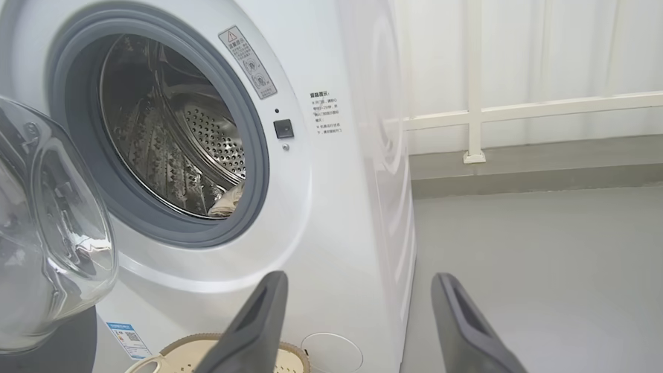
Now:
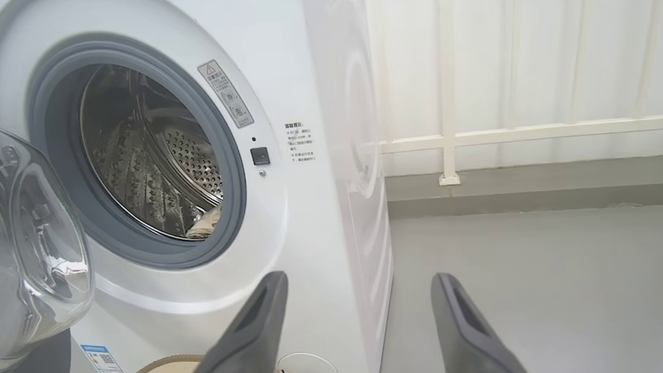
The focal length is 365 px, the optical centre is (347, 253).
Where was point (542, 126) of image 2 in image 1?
[574, 100]
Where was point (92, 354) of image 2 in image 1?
[118, 332]
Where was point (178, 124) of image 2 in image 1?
[197, 101]
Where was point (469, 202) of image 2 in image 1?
[495, 181]
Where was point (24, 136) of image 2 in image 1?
[45, 111]
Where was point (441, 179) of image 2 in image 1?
[466, 157]
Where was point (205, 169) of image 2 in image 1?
[225, 147]
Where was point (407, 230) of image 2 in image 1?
[430, 210]
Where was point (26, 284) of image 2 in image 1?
[50, 261]
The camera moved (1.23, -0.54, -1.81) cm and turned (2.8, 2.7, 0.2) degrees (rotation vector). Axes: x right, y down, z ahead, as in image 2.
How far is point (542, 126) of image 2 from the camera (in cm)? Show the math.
Same point in image 1: (574, 100)
Lens distortion: small
Corrected for the turn = (574, 100) rotated by (-2.8, -2.7, -0.2) degrees = (546, 124)
Disparity in x = 546 - 542 = 4 px, too small to triangulate
Estimated depth ≈ 124.5 cm
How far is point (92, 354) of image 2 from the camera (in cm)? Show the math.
Same point in image 1: (118, 332)
Lens distortion: small
Corrected for the turn = (118, 332) rotated by (-2.8, -2.7, -0.2) degrees = (91, 355)
Disparity in x = 91 - 92 = -1 px, too small to triangulate
Estimated depth ≈ 75.0 cm
